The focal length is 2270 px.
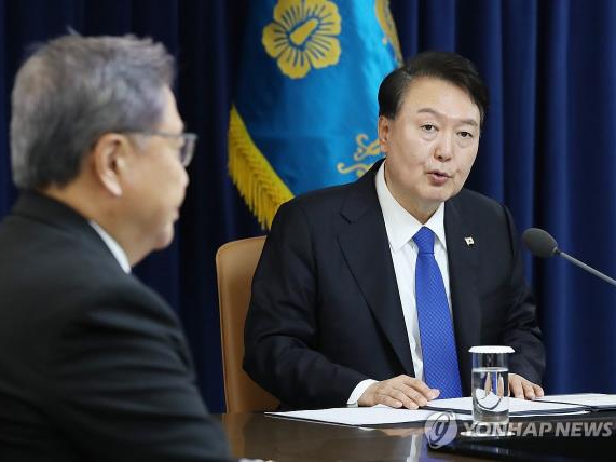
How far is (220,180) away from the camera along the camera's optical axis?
7.66m

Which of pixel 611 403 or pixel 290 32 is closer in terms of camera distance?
pixel 611 403

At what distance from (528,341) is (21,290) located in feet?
11.5

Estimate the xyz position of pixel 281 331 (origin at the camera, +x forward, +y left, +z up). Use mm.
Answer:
(5203, 62, -231)

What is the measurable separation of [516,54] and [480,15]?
24 centimetres

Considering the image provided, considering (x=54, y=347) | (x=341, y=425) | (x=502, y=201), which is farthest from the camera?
(x=502, y=201)

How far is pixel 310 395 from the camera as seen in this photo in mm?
4953

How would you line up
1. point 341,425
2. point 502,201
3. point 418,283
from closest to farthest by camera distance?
1. point 341,425
2. point 418,283
3. point 502,201

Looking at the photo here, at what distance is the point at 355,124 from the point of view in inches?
276

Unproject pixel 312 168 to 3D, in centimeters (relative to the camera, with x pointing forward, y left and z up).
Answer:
(692, -1, 19)

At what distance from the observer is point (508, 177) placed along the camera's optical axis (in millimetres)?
8721

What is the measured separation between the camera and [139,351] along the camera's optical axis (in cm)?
219

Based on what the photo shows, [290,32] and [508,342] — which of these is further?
[290,32]

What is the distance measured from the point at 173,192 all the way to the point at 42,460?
0.49 m

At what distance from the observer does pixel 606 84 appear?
8.88 metres

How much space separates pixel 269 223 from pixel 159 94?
4457mm

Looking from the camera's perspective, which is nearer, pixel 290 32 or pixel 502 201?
pixel 290 32

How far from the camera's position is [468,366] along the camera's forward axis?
5399 mm

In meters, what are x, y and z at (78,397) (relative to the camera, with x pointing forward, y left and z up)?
(2.13, 0.21, -0.16)

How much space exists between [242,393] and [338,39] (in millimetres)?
1920

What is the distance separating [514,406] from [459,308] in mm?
1051

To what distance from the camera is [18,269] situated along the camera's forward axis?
7.55 ft

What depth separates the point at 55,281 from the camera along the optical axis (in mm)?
2224
